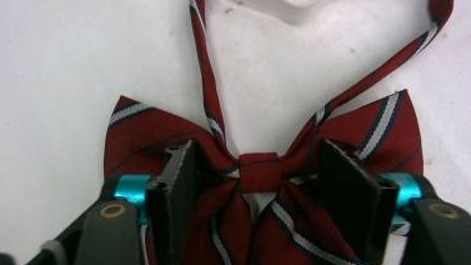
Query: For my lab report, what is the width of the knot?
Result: about 1.4 cm
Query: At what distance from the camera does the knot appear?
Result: about 9.2 cm
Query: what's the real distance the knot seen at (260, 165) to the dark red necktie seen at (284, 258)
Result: about 3.1 cm
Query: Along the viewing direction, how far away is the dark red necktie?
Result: about 8.7 cm
